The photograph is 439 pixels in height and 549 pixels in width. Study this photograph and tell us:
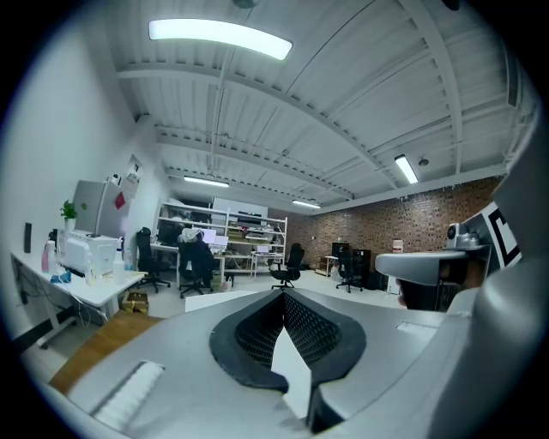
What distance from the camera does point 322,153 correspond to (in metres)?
2.248

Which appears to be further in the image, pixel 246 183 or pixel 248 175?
pixel 246 183

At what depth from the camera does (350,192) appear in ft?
12.643

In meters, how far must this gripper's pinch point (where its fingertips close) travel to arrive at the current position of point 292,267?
2.577

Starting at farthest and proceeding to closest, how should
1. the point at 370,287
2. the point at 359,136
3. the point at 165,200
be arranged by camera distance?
1. the point at 165,200
2. the point at 370,287
3. the point at 359,136

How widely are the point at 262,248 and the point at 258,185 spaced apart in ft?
6.496

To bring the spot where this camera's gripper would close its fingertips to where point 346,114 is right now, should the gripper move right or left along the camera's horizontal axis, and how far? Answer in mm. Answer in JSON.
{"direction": "right", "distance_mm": 938}

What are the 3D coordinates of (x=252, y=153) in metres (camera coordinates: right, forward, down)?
(-0.517, 2.446, -1.419)

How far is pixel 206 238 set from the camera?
2.813 meters

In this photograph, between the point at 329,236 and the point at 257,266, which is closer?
the point at 257,266

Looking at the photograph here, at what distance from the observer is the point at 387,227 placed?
9.425ft

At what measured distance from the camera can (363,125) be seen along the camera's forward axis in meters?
1.439

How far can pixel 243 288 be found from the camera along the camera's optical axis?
2.612 m

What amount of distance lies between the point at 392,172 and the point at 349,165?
115.4 centimetres

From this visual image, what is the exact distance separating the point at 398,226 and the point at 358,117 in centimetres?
282.2

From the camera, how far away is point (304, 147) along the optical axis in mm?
2178

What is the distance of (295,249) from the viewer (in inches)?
111.66

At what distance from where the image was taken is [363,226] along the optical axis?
3.541 metres

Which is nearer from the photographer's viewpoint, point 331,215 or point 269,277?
point 269,277

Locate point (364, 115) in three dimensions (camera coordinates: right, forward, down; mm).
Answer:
(1192, 1263, -1463)

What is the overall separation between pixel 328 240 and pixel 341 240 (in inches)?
22.47

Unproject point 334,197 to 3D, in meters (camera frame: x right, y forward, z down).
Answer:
(2.083, 4.447, -0.888)

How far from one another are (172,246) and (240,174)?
2561mm

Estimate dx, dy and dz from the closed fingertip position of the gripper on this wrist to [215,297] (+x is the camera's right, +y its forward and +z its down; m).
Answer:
(-0.299, 0.412, 0.304)

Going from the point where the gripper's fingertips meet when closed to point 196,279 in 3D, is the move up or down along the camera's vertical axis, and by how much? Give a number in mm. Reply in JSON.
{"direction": "down", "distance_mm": 899}

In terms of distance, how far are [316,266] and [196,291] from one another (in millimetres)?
4163

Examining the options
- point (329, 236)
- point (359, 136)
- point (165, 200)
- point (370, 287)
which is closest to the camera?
point (359, 136)
